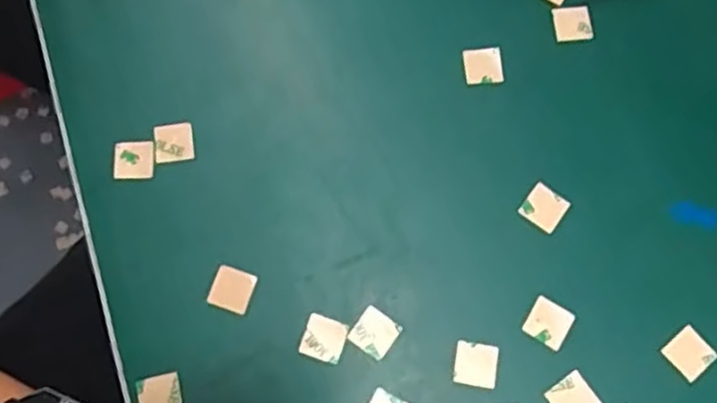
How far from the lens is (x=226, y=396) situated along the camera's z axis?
264 millimetres

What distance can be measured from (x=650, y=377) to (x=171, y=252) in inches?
7.36

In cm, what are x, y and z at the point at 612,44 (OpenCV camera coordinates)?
(10.8, -6.7, 30.6)

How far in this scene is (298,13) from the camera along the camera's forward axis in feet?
1.007

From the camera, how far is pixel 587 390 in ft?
0.881

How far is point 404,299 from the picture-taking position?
275 mm

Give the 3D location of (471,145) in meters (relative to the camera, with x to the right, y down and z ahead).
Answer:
(0.046, -0.023, 0.294)

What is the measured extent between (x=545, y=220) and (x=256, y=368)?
0.125m

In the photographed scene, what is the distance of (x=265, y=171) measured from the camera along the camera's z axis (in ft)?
0.950

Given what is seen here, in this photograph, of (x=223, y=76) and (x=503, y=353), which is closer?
(x=503, y=353)

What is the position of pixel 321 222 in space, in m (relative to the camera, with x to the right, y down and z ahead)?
(-0.015, 0.008, 0.284)

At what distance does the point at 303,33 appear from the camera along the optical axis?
0.997 feet

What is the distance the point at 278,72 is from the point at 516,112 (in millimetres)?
101

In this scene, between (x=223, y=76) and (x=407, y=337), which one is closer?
(x=407, y=337)

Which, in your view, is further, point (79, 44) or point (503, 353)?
point (79, 44)

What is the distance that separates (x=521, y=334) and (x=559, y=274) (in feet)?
0.092

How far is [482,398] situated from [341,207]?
9.0cm

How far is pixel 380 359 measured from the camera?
269mm

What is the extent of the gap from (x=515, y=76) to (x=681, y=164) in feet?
0.248

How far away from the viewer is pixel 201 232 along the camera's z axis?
0.921 feet

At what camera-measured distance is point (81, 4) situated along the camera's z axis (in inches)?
12.14
